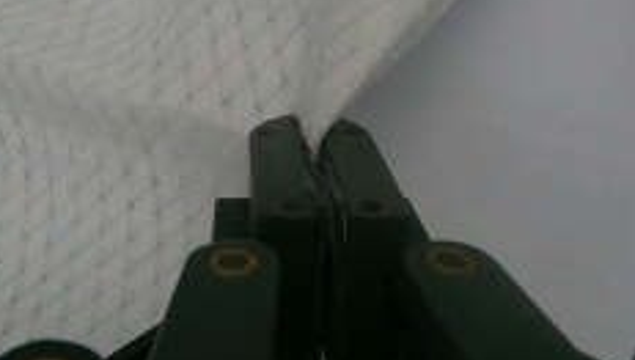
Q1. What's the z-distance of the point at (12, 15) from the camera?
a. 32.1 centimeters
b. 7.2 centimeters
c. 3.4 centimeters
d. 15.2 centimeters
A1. d. 15.2 centimeters

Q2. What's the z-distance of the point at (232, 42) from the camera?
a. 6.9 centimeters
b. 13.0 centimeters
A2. b. 13.0 centimeters

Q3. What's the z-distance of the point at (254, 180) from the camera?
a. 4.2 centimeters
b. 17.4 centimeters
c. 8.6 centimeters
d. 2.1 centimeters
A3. c. 8.6 centimeters

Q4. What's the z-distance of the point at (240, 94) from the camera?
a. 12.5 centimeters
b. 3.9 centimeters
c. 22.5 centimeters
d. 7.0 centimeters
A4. a. 12.5 centimeters

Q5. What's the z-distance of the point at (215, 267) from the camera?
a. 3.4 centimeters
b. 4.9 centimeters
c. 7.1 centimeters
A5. c. 7.1 centimeters

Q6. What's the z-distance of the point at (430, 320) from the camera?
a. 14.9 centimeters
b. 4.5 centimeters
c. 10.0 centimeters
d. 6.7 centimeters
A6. d. 6.7 centimeters

